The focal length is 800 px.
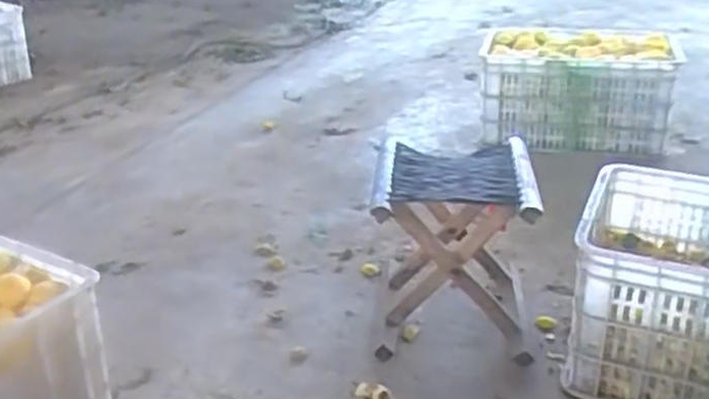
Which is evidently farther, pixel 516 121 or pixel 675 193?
pixel 516 121

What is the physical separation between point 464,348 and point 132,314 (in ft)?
2.239

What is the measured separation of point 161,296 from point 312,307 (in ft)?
1.070

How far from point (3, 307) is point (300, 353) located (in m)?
0.524

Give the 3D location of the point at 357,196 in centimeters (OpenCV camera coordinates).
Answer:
(0.6, -0.8, 204.5)

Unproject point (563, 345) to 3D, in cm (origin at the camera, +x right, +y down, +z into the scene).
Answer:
(37.6, 26.3, 146.3)

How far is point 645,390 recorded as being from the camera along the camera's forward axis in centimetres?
129.8

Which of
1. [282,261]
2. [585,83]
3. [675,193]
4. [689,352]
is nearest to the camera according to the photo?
[689,352]

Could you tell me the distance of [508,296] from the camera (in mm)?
1610

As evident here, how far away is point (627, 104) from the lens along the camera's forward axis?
2.294m

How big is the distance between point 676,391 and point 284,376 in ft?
2.113

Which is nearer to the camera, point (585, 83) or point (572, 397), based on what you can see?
point (572, 397)

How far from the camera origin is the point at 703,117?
270.5 cm

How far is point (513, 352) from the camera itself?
1.435 metres

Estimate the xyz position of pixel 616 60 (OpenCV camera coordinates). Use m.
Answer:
(0.725, -0.385, 2.242)

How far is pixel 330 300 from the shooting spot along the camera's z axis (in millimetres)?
1649

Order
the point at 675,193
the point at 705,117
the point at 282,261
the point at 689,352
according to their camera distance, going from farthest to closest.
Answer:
the point at 705,117, the point at 282,261, the point at 675,193, the point at 689,352

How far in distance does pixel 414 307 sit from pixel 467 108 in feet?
4.582

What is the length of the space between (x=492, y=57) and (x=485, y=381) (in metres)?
1.274

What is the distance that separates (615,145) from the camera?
2.381 meters

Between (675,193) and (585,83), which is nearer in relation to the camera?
(675,193)

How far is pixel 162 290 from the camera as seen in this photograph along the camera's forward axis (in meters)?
1.706

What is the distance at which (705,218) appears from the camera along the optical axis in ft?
4.889
